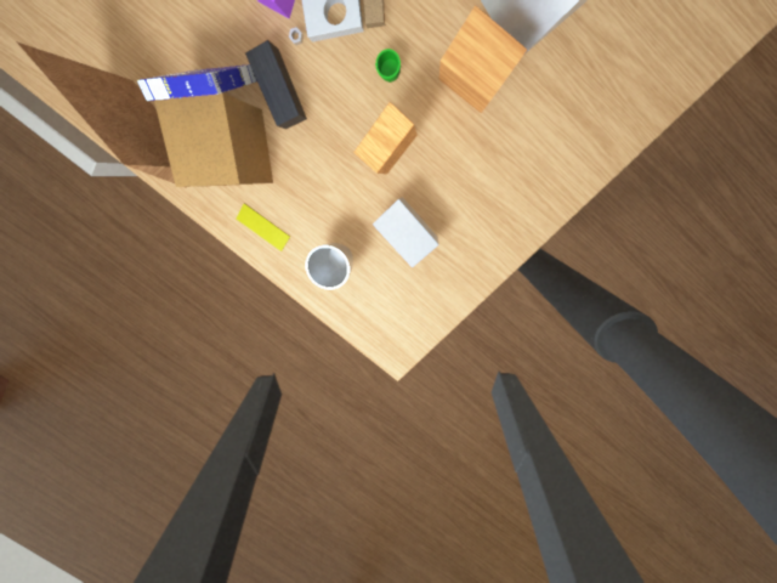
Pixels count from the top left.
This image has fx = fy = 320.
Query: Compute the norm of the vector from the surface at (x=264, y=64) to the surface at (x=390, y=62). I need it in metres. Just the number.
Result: 0.167
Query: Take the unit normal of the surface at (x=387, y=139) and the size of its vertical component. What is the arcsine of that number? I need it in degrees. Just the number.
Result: 90
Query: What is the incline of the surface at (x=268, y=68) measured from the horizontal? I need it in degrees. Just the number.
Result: 0
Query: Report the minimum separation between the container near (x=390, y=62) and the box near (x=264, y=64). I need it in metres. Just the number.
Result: 0.118
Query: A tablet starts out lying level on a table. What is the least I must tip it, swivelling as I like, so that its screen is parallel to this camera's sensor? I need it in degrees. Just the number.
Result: 21
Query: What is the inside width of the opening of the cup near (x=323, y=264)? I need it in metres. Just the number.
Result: 0.062
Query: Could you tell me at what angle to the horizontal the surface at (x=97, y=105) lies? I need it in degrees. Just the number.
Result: 90
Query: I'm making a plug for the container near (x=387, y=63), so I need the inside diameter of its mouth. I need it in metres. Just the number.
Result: 0.027
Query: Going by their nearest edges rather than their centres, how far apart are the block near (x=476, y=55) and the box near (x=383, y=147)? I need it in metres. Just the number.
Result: 0.069
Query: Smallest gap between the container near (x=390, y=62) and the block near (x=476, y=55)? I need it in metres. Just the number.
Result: 0.051
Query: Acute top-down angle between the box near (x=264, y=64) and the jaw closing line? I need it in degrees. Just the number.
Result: 69
